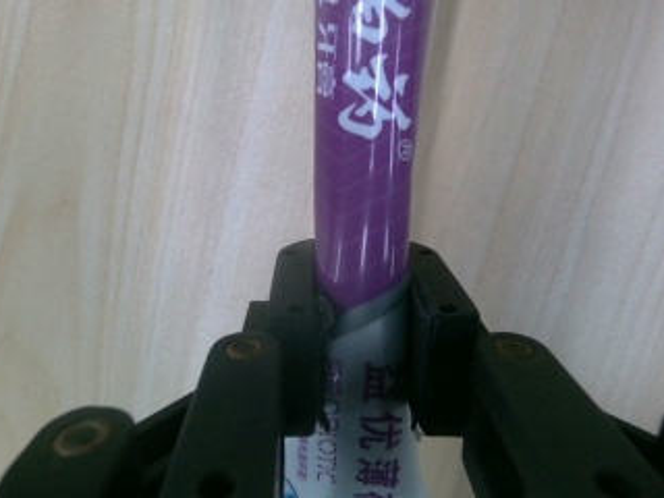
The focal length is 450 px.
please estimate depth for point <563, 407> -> 5.9 centimetres.
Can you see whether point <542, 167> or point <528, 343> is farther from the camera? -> Point <542, 167>.
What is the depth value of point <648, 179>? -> 13.7 centimetres.
